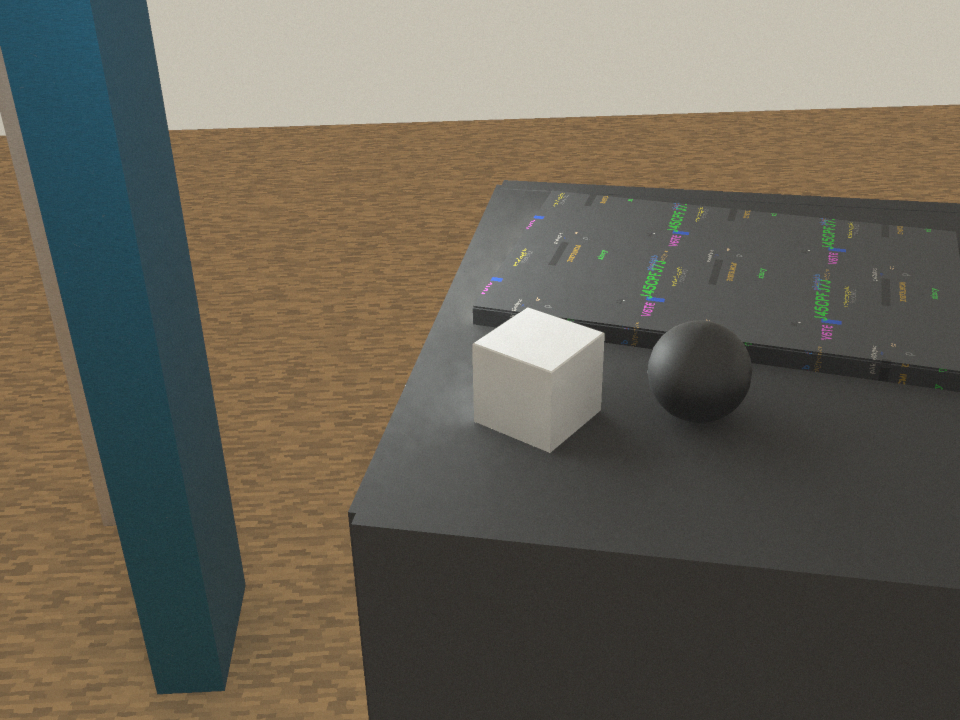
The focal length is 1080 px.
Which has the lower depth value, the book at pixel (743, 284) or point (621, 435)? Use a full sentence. The book at pixel (743, 284) and point (621, 435) differ in depth, and the closer of them is point (621, 435).
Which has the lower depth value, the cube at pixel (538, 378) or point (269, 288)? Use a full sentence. The cube at pixel (538, 378) and point (269, 288) differ in depth, and the closer of them is the cube at pixel (538, 378).
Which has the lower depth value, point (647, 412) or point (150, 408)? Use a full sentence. Point (647, 412) and point (150, 408) differ in depth, and the closer of them is point (647, 412).
